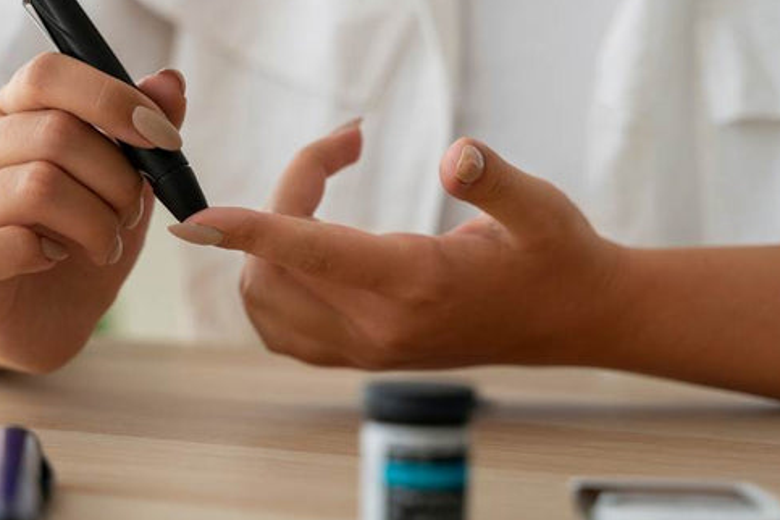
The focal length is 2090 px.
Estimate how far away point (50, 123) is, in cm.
76.2
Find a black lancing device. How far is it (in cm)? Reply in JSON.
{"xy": [104, 60], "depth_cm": 76.8}
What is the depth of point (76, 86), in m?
0.750
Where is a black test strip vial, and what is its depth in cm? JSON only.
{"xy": [414, 467], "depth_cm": 59.9}
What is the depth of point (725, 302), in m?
0.861
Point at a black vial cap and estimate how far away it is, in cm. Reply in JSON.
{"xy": [419, 402], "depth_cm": 59.6}
